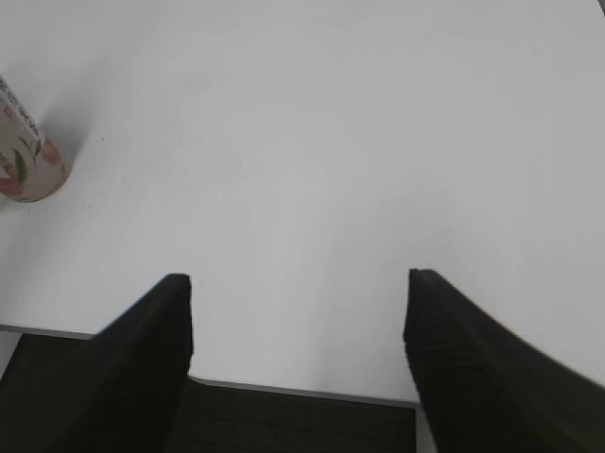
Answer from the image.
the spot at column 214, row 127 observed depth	49 centimetres
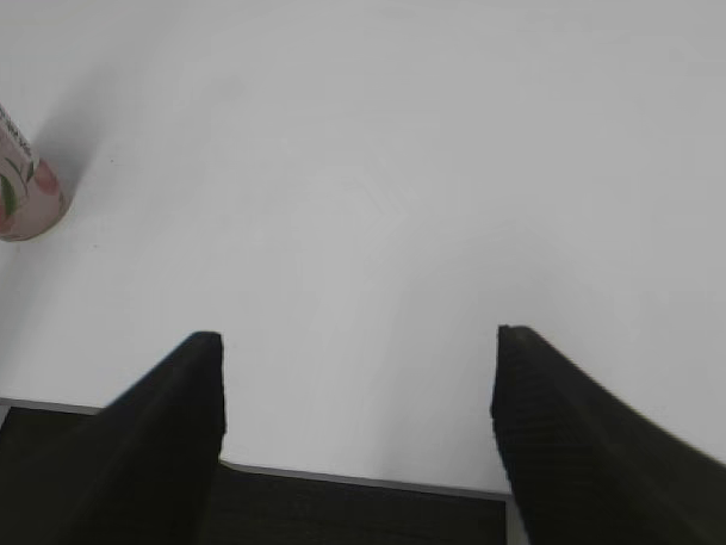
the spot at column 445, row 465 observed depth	34 centimetres
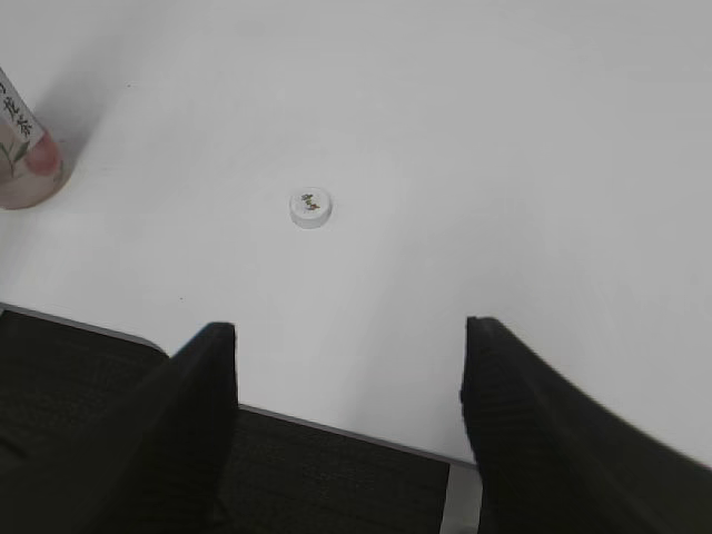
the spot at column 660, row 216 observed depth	41 centimetres
